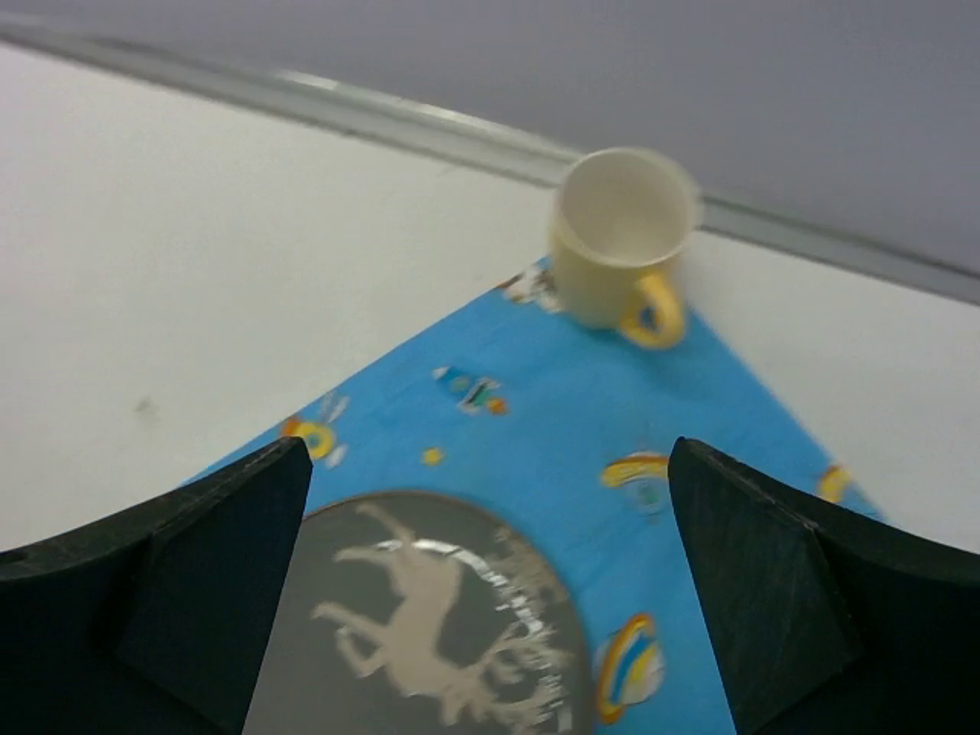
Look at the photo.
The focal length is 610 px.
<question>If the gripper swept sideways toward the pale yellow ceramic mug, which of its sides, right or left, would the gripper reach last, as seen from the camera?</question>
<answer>right</answer>
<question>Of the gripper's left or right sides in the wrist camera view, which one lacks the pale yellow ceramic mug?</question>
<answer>left</answer>
